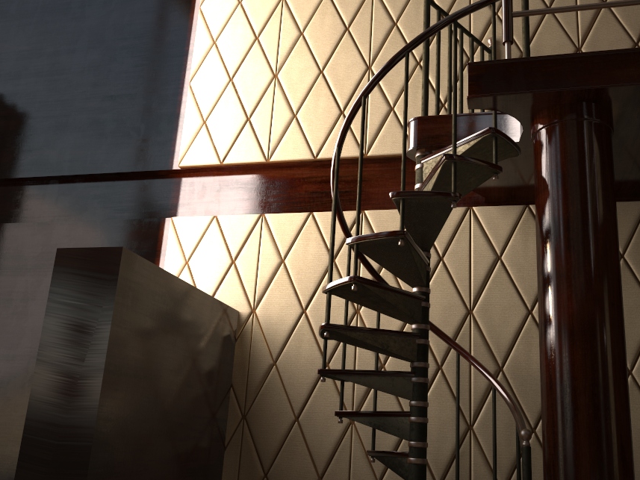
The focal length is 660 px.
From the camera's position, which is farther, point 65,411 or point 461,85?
point 461,85

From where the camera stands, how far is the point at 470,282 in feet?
11.4

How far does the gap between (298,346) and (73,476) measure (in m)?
1.46

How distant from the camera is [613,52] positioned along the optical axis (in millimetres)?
2560

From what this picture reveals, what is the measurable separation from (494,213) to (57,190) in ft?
9.44

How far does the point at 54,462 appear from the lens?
96.5 inches

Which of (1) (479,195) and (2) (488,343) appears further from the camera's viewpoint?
(1) (479,195)

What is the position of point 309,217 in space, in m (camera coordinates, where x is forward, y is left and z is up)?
(3.85, 0.06, 0.13)

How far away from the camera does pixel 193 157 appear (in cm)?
419

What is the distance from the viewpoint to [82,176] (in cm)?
446

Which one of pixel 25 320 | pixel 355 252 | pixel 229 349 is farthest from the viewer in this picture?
pixel 25 320

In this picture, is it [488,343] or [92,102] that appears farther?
[92,102]

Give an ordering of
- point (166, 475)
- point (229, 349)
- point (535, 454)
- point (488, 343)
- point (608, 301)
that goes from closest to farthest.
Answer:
1. point (608, 301)
2. point (166, 475)
3. point (535, 454)
4. point (488, 343)
5. point (229, 349)

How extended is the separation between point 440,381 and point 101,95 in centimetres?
298

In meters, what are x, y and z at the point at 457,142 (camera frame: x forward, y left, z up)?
(2.94, -0.61, 0.43)

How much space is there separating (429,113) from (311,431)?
191cm

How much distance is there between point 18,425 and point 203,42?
267 centimetres

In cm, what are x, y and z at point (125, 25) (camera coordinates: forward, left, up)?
(473, 136, 151)

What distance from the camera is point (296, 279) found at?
374cm

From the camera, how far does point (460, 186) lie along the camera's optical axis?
286 centimetres

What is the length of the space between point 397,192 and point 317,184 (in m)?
1.39

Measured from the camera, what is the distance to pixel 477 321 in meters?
3.41

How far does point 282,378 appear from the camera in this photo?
358 centimetres
